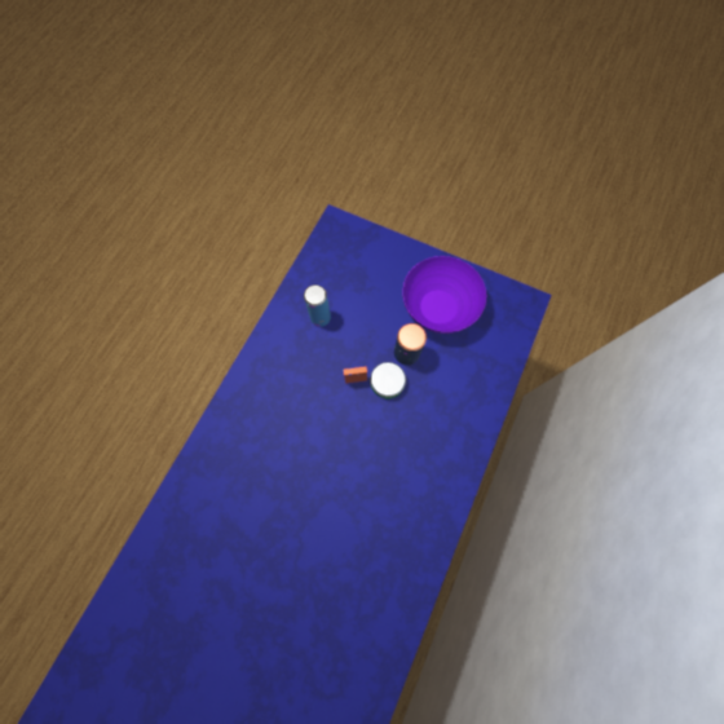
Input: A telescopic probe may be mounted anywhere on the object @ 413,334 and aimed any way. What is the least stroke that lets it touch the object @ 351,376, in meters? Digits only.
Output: 0.086
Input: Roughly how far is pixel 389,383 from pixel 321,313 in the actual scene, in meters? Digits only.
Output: 0.236
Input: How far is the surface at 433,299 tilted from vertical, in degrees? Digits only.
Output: 89
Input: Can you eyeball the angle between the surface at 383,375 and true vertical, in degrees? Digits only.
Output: 90
